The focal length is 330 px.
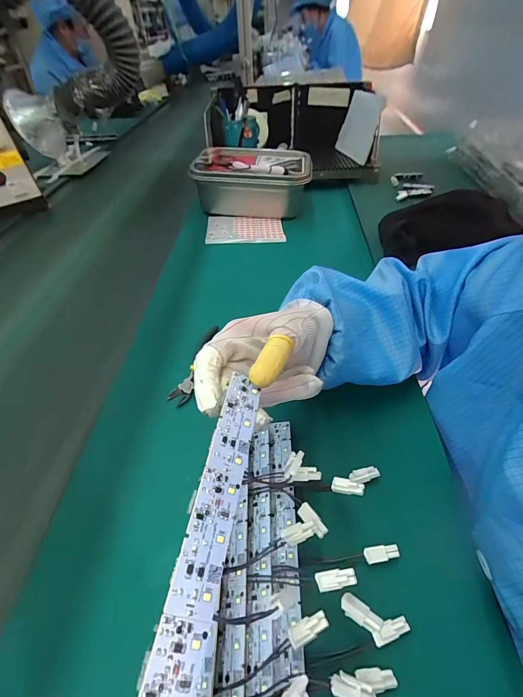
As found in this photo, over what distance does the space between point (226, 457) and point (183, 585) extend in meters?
0.062

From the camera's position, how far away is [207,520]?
0.551ft

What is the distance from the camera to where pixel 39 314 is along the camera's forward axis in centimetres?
51.6

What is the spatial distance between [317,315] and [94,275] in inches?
20.01

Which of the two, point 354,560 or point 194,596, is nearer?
point 194,596

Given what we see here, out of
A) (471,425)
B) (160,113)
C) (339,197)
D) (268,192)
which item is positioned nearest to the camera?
(471,425)

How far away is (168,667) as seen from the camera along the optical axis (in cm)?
13.3

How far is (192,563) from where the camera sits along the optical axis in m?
0.155

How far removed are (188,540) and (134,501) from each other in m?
0.191

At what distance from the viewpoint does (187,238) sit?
0.606 metres

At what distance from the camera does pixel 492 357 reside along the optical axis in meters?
0.289

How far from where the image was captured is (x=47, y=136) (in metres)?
0.933

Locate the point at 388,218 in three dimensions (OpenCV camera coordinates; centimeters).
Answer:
(22.9, -23.4, 58.7)

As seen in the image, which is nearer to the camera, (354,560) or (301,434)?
(354,560)

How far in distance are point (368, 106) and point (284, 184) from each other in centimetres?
45.2

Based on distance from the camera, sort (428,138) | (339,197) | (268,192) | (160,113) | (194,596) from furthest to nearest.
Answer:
1. (160,113)
2. (428,138)
3. (339,197)
4. (268,192)
5. (194,596)

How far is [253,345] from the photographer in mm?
253

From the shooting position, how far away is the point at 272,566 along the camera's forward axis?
25.0 centimetres

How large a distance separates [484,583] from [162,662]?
0.250 m

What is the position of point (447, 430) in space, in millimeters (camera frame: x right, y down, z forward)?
(200, 87, 350)

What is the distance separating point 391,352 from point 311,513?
0.594 feet

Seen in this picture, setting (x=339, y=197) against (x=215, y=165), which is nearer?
(x=215, y=165)

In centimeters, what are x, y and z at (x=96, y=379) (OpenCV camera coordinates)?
(-24.3, 4.6, 48.1)
